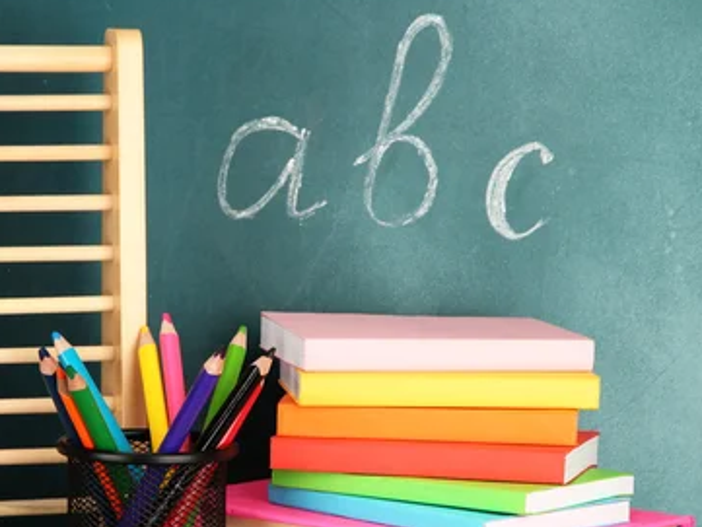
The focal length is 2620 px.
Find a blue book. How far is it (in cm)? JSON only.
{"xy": [452, 516], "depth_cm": 125.0}
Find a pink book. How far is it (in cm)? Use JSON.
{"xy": [424, 343], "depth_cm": 129.2}
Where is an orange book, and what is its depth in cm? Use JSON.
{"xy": [438, 459], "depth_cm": 127.6}
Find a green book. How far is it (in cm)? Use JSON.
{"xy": [467, 489], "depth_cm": 126.0}
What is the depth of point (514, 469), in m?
1.269
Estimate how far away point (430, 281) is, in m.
1.446
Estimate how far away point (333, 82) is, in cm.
143.9
